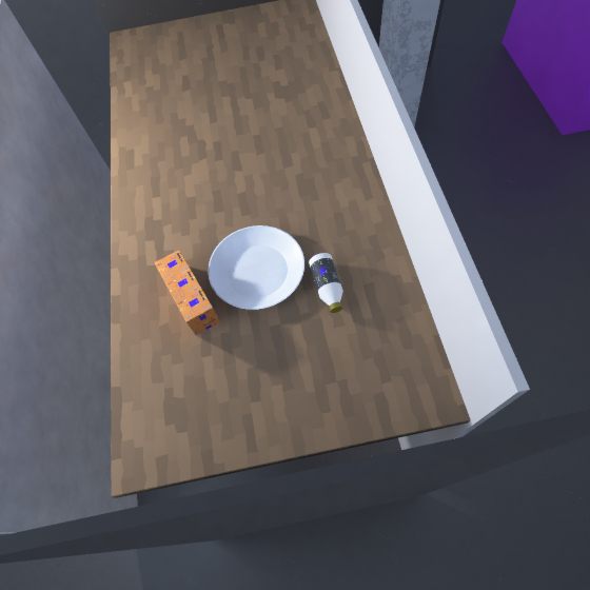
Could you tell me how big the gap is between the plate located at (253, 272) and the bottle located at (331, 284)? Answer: 1.2 cm
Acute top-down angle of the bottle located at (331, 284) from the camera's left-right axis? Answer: 76°
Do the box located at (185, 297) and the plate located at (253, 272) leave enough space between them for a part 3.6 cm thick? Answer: no
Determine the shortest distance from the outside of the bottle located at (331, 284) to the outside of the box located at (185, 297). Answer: 25.1 cm
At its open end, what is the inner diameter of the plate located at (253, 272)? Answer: 24.1 cm
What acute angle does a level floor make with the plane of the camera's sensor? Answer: 27°
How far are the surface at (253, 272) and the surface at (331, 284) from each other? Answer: 22.1 cm
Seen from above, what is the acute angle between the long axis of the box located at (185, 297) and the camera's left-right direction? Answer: 59°
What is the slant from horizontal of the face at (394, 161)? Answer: 90°
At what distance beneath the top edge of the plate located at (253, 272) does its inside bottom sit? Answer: 2.7 cm
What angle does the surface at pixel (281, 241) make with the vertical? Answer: 58°
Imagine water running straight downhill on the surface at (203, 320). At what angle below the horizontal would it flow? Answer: 90°
